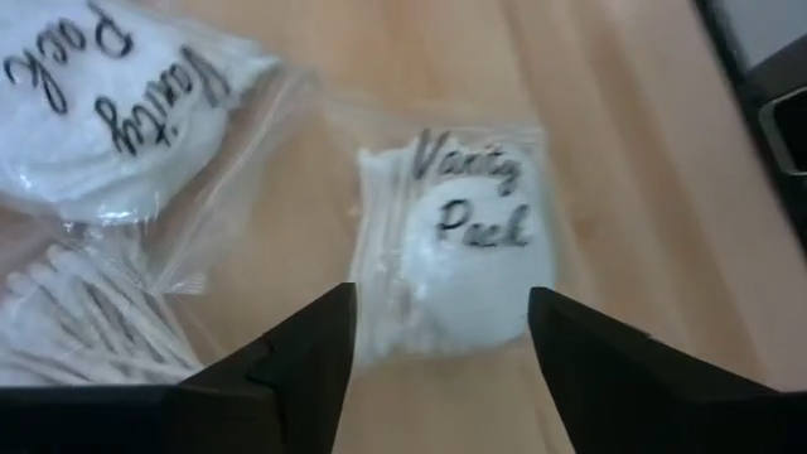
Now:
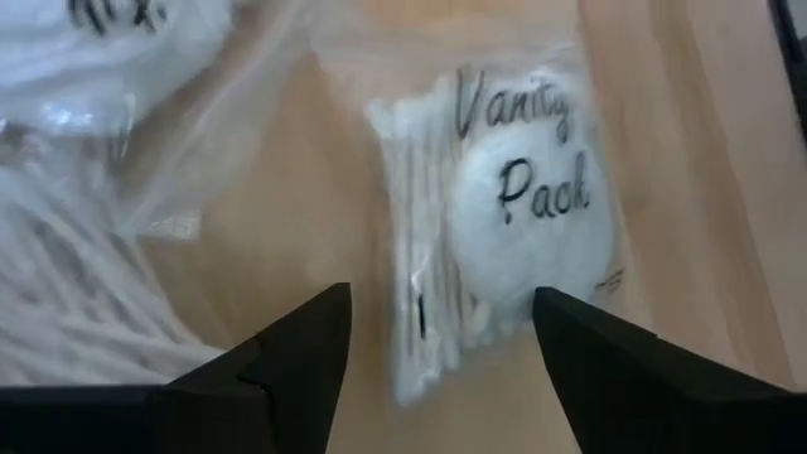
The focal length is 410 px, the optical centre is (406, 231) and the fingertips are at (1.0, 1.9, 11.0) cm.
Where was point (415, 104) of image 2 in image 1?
[388, 153]
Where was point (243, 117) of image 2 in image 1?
[242, 193]
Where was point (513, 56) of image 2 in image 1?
[473, 128]
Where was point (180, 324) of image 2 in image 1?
[195, 359]
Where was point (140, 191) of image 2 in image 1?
[164, 261]
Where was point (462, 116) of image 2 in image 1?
[419, 164]
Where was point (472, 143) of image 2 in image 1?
[424, 184]
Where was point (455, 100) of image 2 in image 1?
[416, 153]
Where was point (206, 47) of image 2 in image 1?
[208, 146]
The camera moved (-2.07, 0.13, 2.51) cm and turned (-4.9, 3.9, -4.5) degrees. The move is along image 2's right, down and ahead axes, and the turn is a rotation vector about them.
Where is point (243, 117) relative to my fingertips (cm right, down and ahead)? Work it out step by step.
Match in image 1: (242, 193)
Lens distortion: small
With the camera's turn undone = (242, 193) rotated by (4.9, -3.9, 4.5) degrees = (211, 141)
Disparity in x = 211 − 243 = -32 px
Pixels from centre = 211 − 406 = -195 px
Depth = (focal length × move right − pixels from centre × move ahead) ÷ disparity = (410 × (-2.07) − (-195) × 2.51) ÷ (-32) = (-848.7 − (-489.45)) ÷ (-32) = -359.25 ÷ (-32) = 11.2 cm
Right of the camera = (x − centre x) × depth ÷ focal length = (243 − 406) × 11.2 ÷ 410 = -4.5 cm
Down from the camera = (y − centre y) × depth ÷ focal length = (117 − 231) × 11.2 ÷ 410 = -3.1 cm
Offset = (right, down, depth) − fingertips = (-4.5, -3.1, 11.2) − (1.0, 1.9, 11.0) = (-5.5, -5.0, 0.2) cm
Between the fingers? no
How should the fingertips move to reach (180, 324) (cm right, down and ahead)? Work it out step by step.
Match in image 1: (195, 359)
Lens distortion: small, but the parallax is too slight for a reliable depth
Depth ≈ 9.0 cm
Right of the camera = (x − centre x) × depth ÷ focal length = (180 − 406) × 9.0 ÷ 410 = -5.0 cm
Down from the camera = (y − centre y) × depth ÷ focal length = (324 − 231) × 9.0 ÷ 410 = 2.0 cm
Offset = (right, down, depth) − fingertips = (-5.0, 2.0, 9.0) − (1.0, 1.9, 11.0) = (-6.0, 0.1, -2.0) cm
Between the fingers? no
